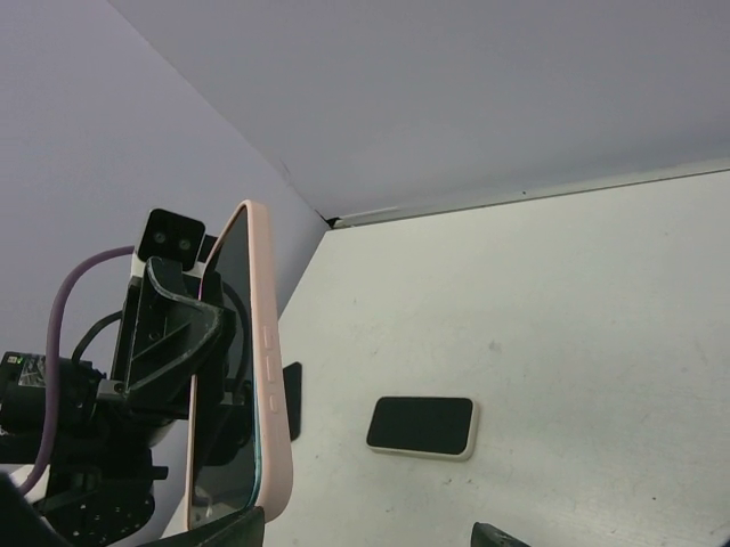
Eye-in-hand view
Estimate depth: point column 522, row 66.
52 centimeters.
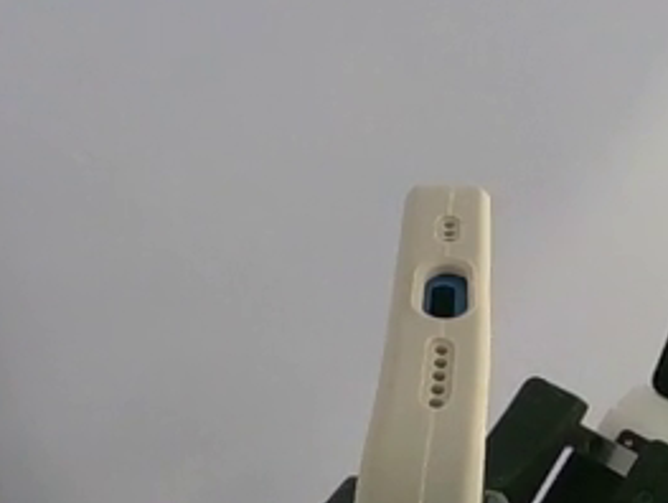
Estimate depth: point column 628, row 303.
82 centimeters.
